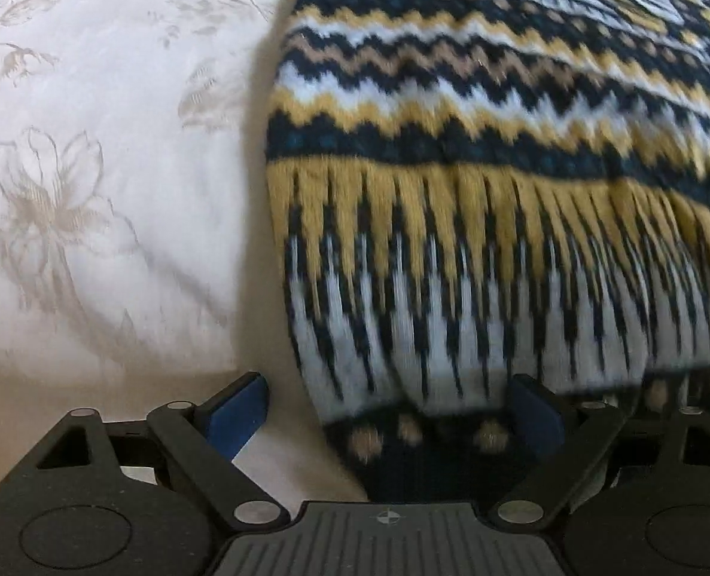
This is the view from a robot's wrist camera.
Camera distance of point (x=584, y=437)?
Point (x=584, y=437) sits about 7.8 centimetres away.
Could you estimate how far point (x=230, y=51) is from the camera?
It's roughly 18.2 centimetres from the lens.
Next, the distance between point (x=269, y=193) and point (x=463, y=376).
I get 9.3 centimetres.
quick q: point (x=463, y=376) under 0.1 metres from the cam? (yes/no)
no
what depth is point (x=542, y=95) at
It's 17.7 centimetres away.
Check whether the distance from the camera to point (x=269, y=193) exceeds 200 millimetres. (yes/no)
no
